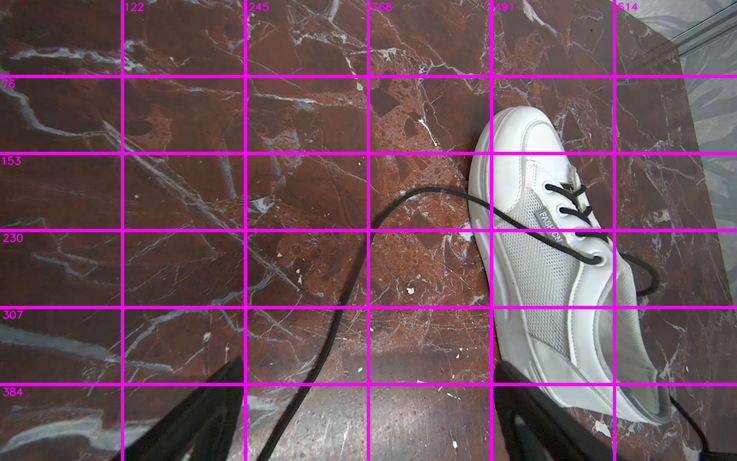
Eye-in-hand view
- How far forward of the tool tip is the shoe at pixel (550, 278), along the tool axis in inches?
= 3.6
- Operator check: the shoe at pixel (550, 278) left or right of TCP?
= right
